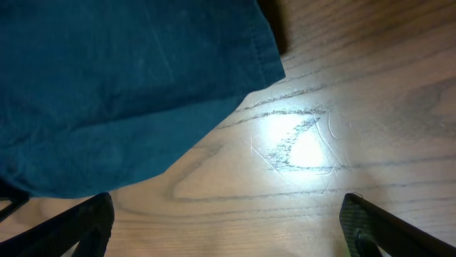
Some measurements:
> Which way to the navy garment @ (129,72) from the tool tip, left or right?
Left
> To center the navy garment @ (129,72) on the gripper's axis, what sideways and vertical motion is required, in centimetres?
Left by 7.8 cm, up by 3.4 cm
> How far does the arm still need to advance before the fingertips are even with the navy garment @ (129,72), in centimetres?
11.5 cm
